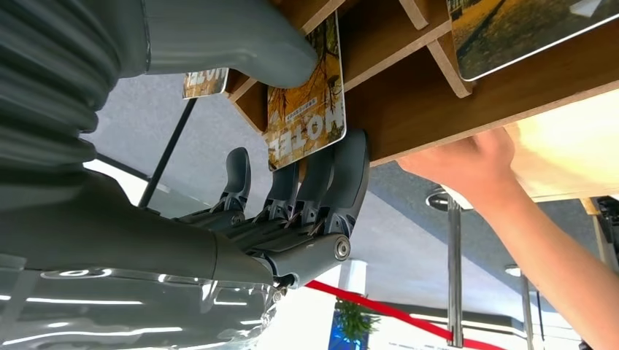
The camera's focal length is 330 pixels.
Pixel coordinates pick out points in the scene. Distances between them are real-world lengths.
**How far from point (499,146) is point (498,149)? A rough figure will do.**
4 millimeters

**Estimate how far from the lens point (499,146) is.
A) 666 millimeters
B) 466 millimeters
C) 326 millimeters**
C)

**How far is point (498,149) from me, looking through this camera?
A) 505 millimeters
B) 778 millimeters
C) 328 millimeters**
C)

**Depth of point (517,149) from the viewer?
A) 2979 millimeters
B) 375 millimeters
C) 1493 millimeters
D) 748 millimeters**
B)

